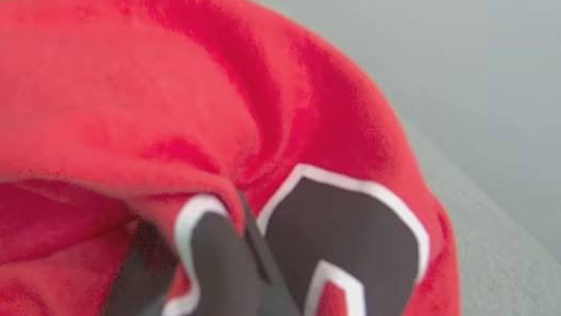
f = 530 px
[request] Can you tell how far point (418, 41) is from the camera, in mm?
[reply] 643 mm
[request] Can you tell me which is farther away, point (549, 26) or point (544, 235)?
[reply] Point (544, 235)
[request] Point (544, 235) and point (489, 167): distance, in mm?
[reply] 120 mm
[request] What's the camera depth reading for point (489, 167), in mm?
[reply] 697 mm
